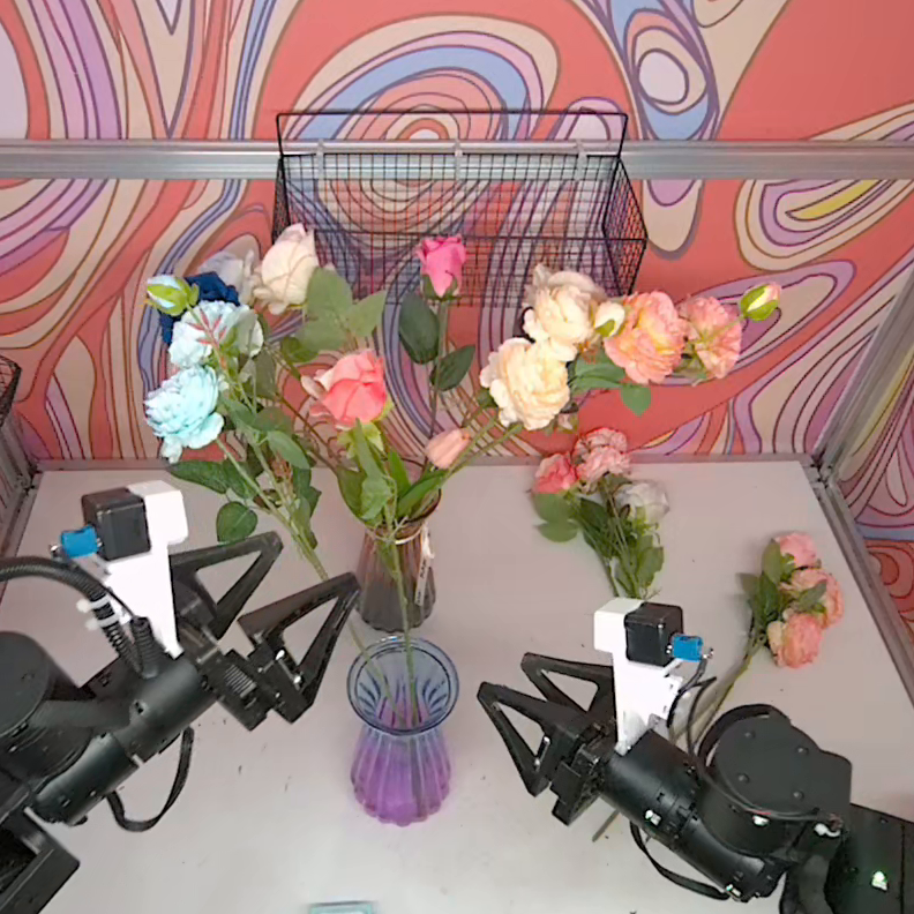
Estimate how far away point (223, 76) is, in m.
0.89
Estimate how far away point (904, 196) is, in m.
0.99
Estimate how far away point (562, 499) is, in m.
1.19
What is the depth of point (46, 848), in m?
0.42
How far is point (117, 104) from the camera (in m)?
0.90
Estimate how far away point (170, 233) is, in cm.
101.4
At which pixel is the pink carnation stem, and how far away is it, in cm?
(653, 337), 70.6 cm
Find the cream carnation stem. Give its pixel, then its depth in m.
(525, 377), 0.716 m
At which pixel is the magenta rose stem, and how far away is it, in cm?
(443, 260), 78.4 cm
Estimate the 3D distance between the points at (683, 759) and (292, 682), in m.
0.26
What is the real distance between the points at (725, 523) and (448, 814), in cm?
56.9
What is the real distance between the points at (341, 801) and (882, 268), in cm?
93.2
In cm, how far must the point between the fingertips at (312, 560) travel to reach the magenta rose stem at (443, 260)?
38.6
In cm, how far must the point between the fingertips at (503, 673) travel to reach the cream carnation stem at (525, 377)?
25.8
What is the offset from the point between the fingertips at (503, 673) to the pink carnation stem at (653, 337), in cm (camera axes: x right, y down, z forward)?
13.8, -26.6, 9.2
